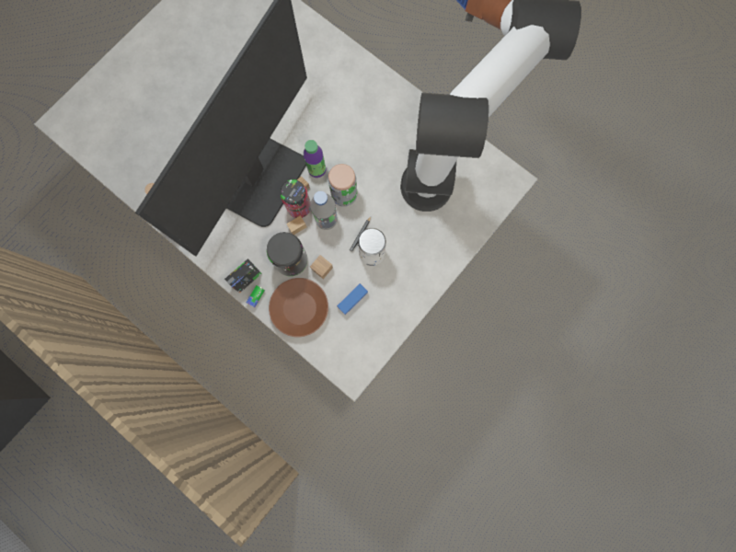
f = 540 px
The image puts the battery at (255,296) at a depth of 1.33 meters.
The distance from the battery at (255,296) to point (696,130) is 1.99 meters.
The depth of the jar at (342,185) is 1.27 meters.
